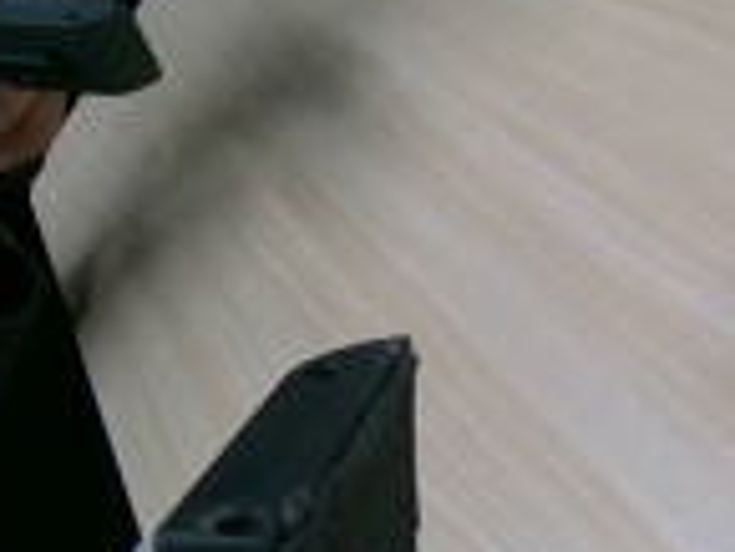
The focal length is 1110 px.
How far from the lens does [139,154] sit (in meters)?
0.49

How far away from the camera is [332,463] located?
79 mm

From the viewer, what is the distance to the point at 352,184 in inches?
12.53

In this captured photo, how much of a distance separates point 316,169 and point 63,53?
3.18 inches

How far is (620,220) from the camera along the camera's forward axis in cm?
21.6

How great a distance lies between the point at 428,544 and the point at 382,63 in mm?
166

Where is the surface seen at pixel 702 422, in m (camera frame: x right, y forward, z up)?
(0.055, 0.176, -0.024)

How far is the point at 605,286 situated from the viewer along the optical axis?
8.32 inches

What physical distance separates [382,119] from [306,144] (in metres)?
0.04

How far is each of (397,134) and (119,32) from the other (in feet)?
0.24

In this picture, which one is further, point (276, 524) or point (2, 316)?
point (2, 316)

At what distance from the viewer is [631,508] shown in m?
0.18

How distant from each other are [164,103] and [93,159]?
0.225 ft

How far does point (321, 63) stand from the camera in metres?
0.38

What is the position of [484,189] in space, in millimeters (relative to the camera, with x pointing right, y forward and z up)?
(28, 262, 20)

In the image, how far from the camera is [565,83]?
253 millimetres

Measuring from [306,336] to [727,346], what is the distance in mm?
144

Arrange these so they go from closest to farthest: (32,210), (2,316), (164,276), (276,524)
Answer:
(276,524) → (164,276) → (2,316) → (32,210)

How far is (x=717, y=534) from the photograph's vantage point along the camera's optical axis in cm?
16.3

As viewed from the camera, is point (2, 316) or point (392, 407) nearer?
point (392, 407)

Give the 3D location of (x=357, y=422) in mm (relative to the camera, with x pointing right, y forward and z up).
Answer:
(0, 84, -11)

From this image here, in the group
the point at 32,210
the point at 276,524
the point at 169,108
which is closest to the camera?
the point at 276,524
